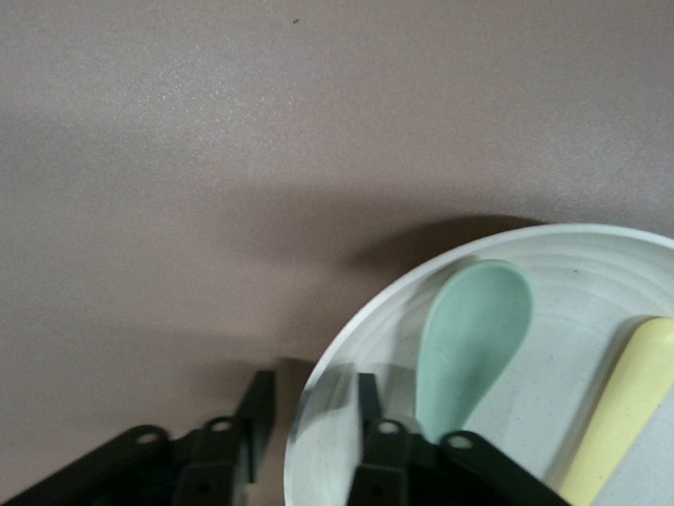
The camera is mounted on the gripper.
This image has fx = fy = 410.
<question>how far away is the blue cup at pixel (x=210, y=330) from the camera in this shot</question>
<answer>No blue cup visible.</answer>
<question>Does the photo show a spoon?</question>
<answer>Yes.</answer>
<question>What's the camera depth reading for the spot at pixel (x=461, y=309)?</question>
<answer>0.153 meters.</answer>
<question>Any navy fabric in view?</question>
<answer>No.</answer>
